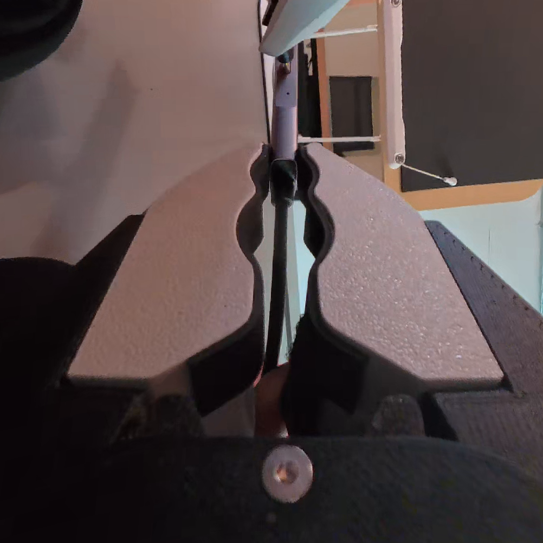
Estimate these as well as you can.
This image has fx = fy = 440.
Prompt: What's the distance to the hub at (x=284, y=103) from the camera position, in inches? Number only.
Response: 5.1

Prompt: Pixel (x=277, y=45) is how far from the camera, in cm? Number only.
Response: 12.4

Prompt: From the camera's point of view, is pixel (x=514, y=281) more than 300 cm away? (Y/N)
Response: Y.

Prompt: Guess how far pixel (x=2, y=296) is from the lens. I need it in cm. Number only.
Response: 9.6

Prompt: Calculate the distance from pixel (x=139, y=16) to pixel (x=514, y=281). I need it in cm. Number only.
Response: 556.6

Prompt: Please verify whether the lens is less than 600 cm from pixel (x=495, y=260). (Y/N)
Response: Y.

